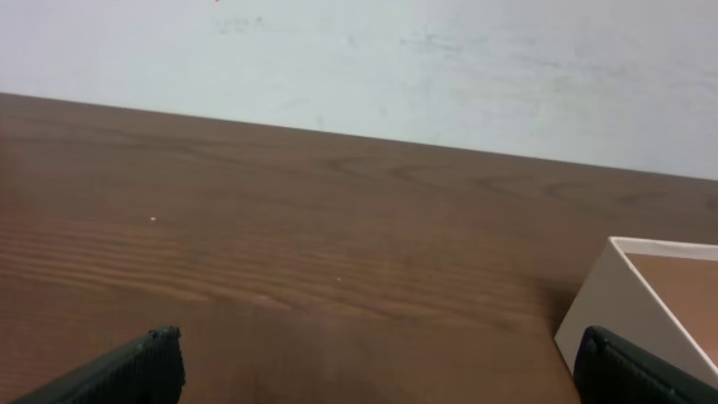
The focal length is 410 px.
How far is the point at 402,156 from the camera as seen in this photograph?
22.57 inches

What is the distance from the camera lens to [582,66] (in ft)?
1.80

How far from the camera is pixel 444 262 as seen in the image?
1.275 feet

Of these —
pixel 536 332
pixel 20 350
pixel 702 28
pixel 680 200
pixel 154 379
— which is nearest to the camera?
pixel 154 379

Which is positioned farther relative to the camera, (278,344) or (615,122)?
(615,122)

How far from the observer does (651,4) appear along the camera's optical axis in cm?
50.5

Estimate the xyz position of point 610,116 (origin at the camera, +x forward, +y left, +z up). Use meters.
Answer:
(0.585, -0.368, 0.126)

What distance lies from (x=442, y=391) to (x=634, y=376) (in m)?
0.22

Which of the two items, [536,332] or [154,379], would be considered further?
[536,332]

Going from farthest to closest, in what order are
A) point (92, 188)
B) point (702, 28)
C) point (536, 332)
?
point (702, 28) → point (92, 188) → point (536, 332)

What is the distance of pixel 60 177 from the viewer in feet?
1.43

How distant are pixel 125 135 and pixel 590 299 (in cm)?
54.5

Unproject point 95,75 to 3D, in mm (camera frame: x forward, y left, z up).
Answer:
(576, 360, 173)

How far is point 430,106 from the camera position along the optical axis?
584 millimetres

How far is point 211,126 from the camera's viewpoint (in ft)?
1.92

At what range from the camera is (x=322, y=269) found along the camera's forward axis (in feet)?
1.19

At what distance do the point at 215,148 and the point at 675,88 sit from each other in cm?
63.8

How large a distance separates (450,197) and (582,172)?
0.26 m

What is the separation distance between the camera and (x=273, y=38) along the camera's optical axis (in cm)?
54.1

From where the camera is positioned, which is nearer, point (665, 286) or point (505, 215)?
point (665, 286)

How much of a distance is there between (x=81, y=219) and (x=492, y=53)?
507 millimetres

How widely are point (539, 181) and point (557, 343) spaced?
29.8cm

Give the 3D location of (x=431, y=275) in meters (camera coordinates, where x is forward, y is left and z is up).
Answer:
(0.372, -0.066, -0.066)
